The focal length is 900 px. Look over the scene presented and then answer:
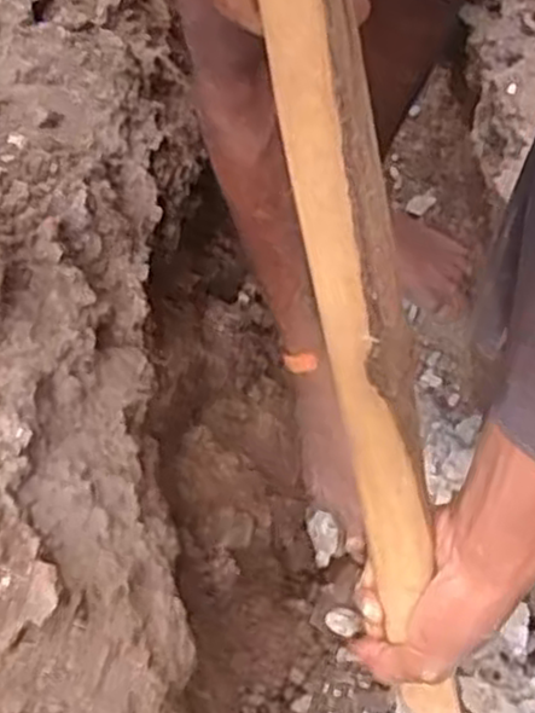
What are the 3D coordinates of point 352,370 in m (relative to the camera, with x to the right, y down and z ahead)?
(0.036, 0.006, 0.375)

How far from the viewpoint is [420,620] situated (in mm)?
473

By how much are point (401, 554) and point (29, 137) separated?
0.435 m

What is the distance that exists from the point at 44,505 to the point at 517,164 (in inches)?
17.53

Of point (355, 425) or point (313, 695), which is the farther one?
point (313, 695)

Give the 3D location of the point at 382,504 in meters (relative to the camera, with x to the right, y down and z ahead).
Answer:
(0.057, 0.072, 0.436)

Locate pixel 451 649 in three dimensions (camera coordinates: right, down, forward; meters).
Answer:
(0.097, 0.153, 0.462)

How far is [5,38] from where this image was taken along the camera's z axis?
0.733 metres

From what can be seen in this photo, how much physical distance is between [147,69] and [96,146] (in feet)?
0.435

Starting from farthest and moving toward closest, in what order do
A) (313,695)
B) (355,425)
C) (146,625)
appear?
(313,695) → (146,625) → (355,425)

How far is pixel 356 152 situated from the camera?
0.311m

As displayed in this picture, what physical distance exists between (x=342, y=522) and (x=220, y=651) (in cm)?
18.1

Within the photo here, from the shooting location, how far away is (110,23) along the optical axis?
81.4 centimetres

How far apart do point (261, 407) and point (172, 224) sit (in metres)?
0.219

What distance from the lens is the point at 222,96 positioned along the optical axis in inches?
25.93

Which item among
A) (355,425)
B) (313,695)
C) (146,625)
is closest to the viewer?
(355,425)

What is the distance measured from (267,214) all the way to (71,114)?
0.604 ft

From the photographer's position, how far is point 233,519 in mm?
760

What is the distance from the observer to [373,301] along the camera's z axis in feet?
1.145

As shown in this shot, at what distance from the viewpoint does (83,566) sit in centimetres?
60.5

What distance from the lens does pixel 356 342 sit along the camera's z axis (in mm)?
363
